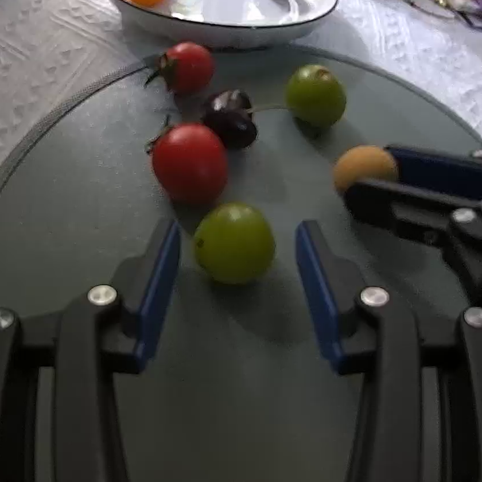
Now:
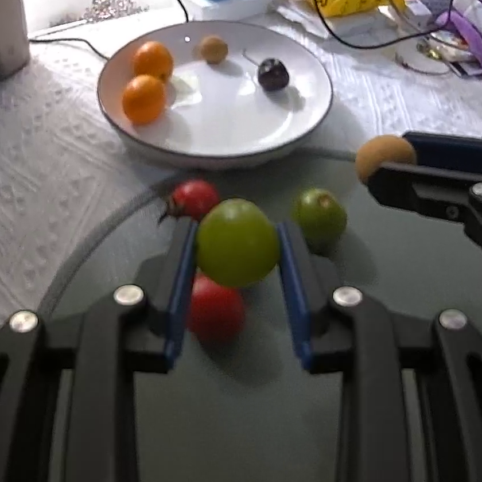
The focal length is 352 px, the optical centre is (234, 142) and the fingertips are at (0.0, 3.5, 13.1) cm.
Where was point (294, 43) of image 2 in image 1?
out of view
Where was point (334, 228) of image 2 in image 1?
[331, 107]
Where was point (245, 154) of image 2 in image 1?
[247, 25]
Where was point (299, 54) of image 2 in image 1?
out of view
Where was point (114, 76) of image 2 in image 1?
out of view
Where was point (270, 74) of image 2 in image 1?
out of view
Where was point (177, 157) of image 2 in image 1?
[175, 25]
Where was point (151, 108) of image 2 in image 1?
out of view
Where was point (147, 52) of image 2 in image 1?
out of view
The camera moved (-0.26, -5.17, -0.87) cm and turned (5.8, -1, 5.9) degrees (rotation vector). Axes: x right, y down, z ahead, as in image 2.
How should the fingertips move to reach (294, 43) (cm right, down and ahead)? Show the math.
In image 1: out of view, so can't triangulate
Estimated depth ≈ 30.2 cm
Right of the camera ≈ 5.4 cm
Down from the camera ≈ -8.9 cm
From the fingertips = (right, down, depth) - fingertips = (5.4, -8.9, 30.2) - (0.0, 3.5, 13.1) = (5.4, -12.4, 17.1) cm
Between the fingers? no
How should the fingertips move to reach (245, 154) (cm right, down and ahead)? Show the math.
In image 1: (247, 25)
Lens distortion: small
Corrected for the turn = (247, 25) rotated by (-5.8, 1, -5.9) degrees = (243, 62)
Shift in y = 62 - 154 = -92 px
Pixels from centre = 62 - 142 = -80 px
Depth = (focal length * move down - pixels from centre * move ahead) / shift = (352 * (-5.17) - (-80) * (-0.87)) / (-92) = (-1819.84 - 69.6) / (-92) = -1889.44 / (-92) = 20.5 cm
Right of the camera = (x - centre x) * depth / focal length = (245 - 234) * 20.5 / 352 = 0.6 cm
Down from the camera = (y - centre y) * depth / focal length = (154 - 142) * 20.5 / 352 = 0.7 cm
From the fingertips = (right, down, depth) - fingertips = (0.6, 0.7, 20.5) - (0.0, 3.5, 13.1) = (0.6, -2.8, 7.4) cm
Between the fingers? no
